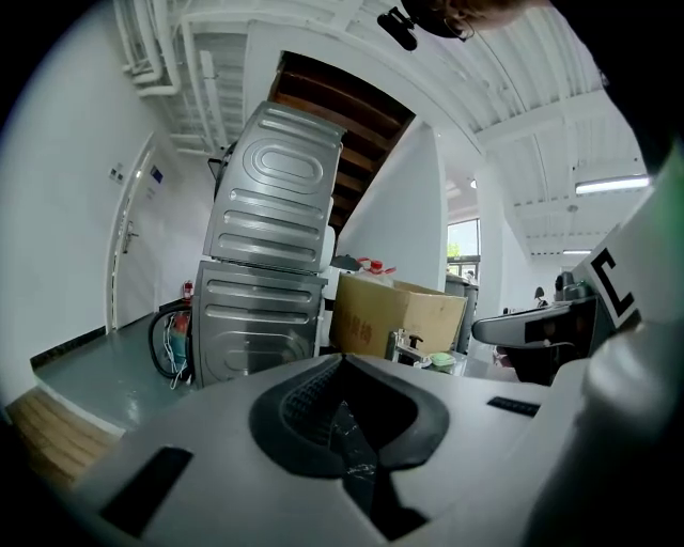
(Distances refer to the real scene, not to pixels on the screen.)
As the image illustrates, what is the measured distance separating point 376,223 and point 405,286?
921mm

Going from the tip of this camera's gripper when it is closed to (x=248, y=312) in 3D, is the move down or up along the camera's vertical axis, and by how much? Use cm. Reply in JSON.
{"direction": "down", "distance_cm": 9.4}

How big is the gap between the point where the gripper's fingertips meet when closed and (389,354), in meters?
0.464

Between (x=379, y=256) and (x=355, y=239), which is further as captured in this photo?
(x=355, y=239)

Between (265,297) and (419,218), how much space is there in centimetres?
123.4

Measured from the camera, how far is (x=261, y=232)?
1.891 ft

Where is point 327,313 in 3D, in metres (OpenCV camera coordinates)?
(-0.126, 0.342, 1.380)

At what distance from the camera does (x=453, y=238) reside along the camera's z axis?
17.690ft

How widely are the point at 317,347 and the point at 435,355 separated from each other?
529 mm

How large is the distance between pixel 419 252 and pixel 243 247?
1149mm

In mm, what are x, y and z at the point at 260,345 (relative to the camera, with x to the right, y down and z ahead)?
(-330, 288, 581)

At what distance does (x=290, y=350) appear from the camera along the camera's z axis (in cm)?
63.6

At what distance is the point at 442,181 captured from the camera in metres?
1.052

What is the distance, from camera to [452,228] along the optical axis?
17.943ft

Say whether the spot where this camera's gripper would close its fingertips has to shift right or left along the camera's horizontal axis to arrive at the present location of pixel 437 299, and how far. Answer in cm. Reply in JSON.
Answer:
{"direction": "right", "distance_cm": 39.6}

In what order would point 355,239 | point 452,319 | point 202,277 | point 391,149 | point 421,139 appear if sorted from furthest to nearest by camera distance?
1. point 355,239
2. point 391,149
3. point 421,139
4. point 452,319
5. point 202,277

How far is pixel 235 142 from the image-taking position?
53.2 cm

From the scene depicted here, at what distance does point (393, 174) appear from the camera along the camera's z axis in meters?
1.553

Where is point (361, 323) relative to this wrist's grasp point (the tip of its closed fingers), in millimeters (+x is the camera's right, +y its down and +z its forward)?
(84, 175, 624)

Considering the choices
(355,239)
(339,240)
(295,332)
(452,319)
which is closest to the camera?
(295,332)

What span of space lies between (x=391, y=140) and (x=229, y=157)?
1.572 m

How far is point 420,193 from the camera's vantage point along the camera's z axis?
47.41 inches

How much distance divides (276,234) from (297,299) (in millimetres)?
278

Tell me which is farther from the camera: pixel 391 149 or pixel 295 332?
pixel 391 149

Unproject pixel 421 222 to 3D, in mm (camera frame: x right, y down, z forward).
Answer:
(633, -413, 1176)

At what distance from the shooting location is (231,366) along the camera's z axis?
52.5 centimetres

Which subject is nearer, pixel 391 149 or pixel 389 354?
pixel 389 354
